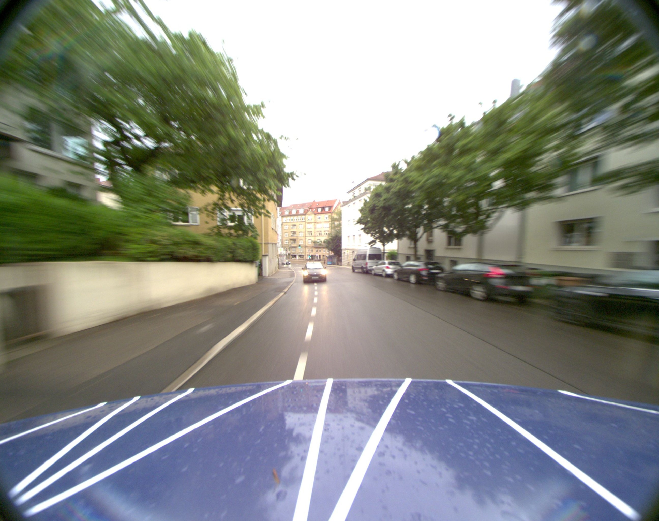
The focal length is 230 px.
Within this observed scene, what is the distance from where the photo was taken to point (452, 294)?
1049cm

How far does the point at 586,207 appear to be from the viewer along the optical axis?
10928 millimetres

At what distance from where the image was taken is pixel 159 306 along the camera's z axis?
669 centimetres

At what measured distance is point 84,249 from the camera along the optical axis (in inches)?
251

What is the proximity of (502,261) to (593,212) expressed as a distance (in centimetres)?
597

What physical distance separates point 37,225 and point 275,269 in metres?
22.2

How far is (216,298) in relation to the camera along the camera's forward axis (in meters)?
9.62

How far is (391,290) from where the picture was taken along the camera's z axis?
11435mm

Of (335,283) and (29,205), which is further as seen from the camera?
(335,283)

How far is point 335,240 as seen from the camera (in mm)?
62824

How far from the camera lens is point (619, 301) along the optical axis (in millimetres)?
4431

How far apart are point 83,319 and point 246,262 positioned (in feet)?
27.5

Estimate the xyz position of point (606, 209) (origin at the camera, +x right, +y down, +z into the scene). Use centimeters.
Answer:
(1206, -234, 1013)

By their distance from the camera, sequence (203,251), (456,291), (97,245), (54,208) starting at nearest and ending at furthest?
(54,208) < (97,245) < (203,251) < (456,291)

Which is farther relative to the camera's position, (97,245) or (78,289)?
(97,245)

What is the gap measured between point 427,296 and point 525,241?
31.0ft

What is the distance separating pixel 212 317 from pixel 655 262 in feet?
52.2

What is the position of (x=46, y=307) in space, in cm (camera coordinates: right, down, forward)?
(-512, 80, 417)

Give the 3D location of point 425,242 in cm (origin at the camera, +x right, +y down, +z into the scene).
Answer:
(1024, -218, 2493)

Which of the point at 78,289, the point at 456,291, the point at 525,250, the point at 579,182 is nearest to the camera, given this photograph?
the point at 78,289

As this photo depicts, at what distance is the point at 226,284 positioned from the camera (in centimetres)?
1095

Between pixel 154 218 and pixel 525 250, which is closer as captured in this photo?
pixel 154 218

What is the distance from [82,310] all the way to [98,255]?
2.62m
